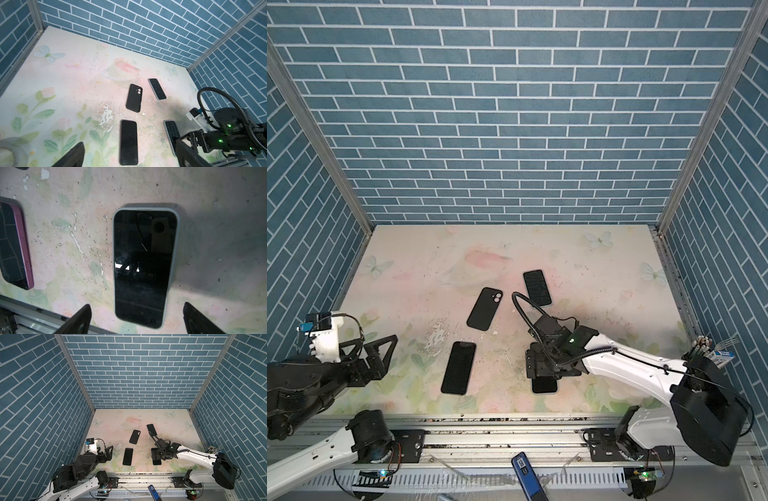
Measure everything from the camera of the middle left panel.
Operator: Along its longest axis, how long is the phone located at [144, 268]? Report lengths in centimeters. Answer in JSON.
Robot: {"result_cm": 14.8}
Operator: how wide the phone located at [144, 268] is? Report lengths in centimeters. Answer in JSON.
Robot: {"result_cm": 7.5}
